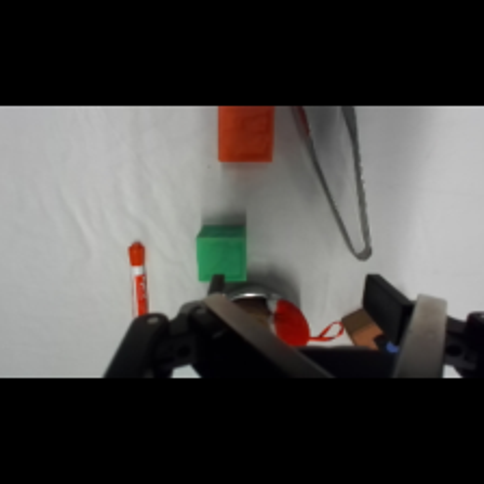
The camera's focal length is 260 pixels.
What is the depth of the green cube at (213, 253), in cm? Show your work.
True span ≈ 5.4 cm
Edge pixels: (197, 253), (245, 253)
Span in the image = 245 − 197 = 48 px
Depth = focal length × true span ÷ span in the image = 260 × 5.4 ÷ 48 = 29.2 cm
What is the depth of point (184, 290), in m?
0.367
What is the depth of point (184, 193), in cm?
32.8
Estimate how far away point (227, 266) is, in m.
0.302
